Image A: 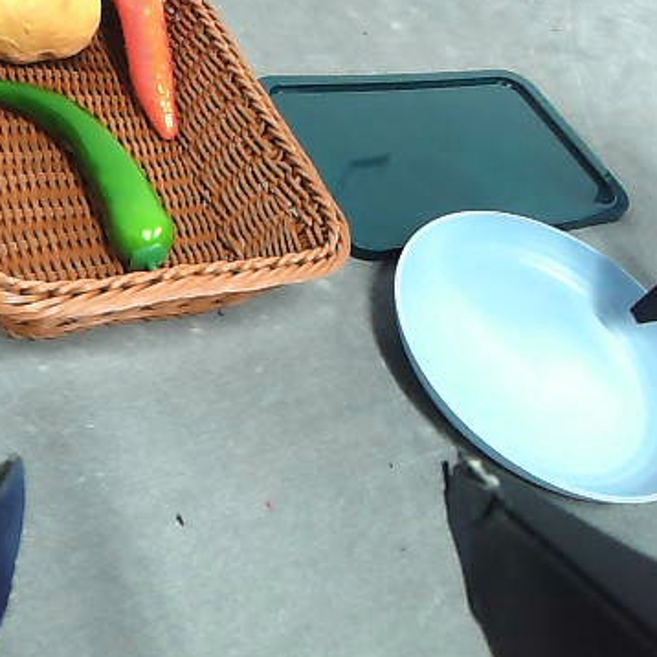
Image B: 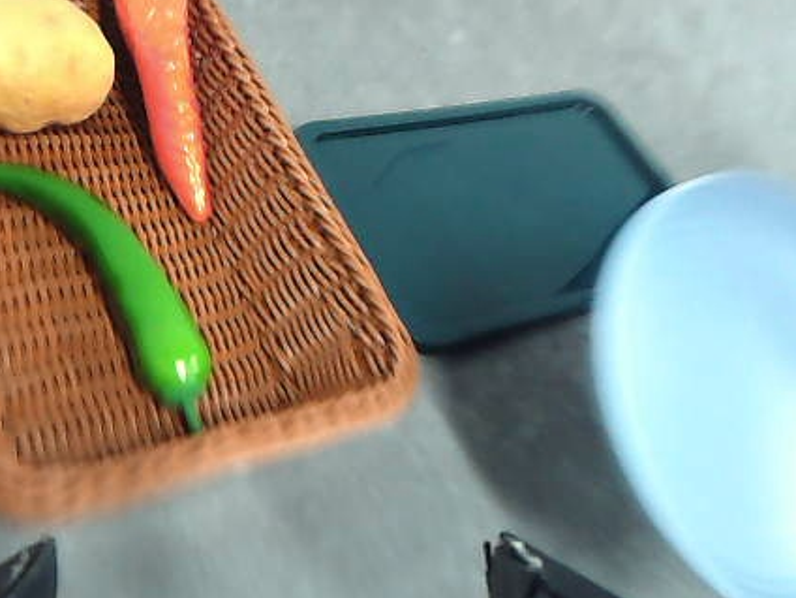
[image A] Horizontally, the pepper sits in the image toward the left.
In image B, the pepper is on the left.
